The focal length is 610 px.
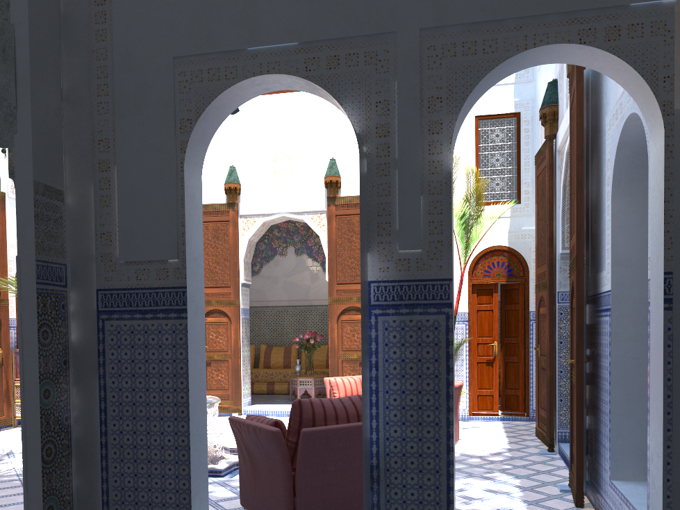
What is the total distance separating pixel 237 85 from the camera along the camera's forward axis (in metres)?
2.30

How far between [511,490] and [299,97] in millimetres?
5192

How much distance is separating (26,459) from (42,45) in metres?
1.59

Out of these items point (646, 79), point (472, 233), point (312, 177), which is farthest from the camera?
point (312, 177)

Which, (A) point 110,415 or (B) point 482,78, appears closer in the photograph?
(B) point 482,78

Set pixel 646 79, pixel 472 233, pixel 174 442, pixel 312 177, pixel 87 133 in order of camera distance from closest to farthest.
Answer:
1. pixel 646 79
2. pixel 174 442
3. pixel 87 133
4. pixel 472 233
5. pixel 312 177

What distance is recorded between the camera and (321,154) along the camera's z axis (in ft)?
23.7

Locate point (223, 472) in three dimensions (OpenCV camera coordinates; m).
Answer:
(-0.84, 1.54, 4.18)

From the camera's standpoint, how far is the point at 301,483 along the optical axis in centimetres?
280

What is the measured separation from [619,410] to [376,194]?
5.48 ft

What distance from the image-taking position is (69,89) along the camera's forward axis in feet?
8.62

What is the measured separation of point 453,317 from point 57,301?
1.57 meters

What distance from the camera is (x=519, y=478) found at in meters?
3.91

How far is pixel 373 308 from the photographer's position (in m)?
2.23

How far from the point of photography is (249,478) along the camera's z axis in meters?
3.16

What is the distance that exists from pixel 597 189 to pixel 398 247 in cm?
167

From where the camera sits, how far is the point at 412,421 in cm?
215

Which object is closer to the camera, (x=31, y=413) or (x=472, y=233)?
(x=31, y=413)

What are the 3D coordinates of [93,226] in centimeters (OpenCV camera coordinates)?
(-101, -11, 254)

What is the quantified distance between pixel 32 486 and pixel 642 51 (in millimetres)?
2612

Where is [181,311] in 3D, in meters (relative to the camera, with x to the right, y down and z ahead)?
(-0.62, 0.22, 2.40)

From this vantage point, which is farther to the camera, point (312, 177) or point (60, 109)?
point (312, 177)

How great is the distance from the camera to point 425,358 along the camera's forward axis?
7.13ft
